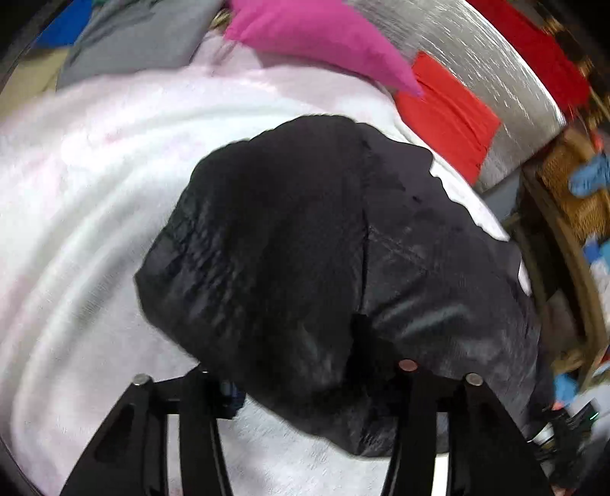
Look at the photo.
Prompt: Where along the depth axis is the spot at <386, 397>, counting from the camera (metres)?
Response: 0.07

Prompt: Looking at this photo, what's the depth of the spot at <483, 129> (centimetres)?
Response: 54

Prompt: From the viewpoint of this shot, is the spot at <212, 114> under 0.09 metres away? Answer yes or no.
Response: no

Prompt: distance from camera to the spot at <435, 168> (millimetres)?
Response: 439

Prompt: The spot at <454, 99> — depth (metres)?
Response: 0.51

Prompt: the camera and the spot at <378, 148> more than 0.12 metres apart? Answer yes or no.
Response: yes

